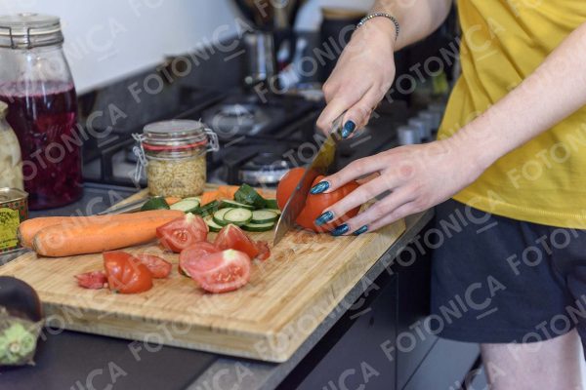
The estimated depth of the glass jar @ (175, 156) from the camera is 1.75 m.
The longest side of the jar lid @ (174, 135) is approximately 0.07 m.
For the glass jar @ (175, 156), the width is 0.10 m.
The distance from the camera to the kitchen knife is 1.60 m.
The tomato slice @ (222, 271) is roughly 0.04 m across.
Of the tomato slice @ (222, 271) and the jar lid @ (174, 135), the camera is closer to the tomato slice.
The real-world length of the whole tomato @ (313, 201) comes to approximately 0.09 m.
